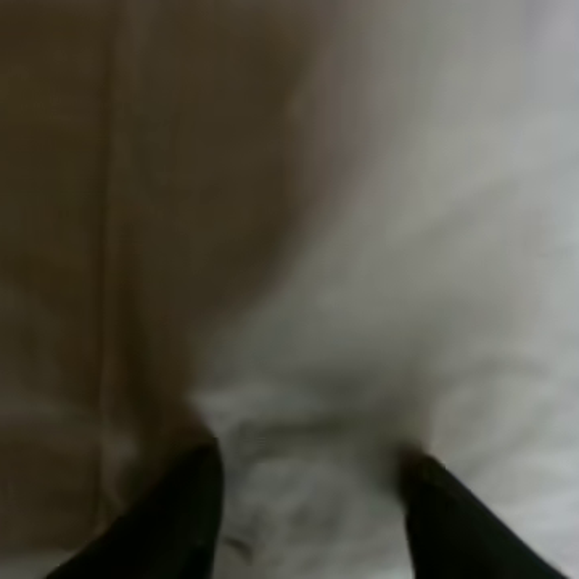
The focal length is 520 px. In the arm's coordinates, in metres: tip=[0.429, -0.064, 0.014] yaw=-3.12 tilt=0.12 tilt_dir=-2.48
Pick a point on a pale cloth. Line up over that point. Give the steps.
Pale cloth: pixel (526, 242)
Where the gripper would land: (309, 435)
Error right in the picture ≈ 0.042 m
Error up in the picture ≈ 0.038 m
Picture right, in the arm's axes = (cos(yaw), sin(yaw)) = (cos(-3.12), sin(-3.12)) = (-1.000, -0.022)
Picture up, in the arm's axes = (-sin(yaw), cos(yaw)) = (0.022, -1.000)
Move = error right × picture right + error up × picture up = 0.042 × (-1.000, -0.022) + 0.038 × (0.022, -1.000) = (-0.041, -0.039) m
New position = tip + move = (0.429, -0.064) + (-0.041, -0.039) = (0.388, -0.103) m
Distance to move = √((-0.041)² + (-0.039)²) = 0.057 m
Lined up before the move (within 0.02 m)? 0.057 ≥ 0.02, so no
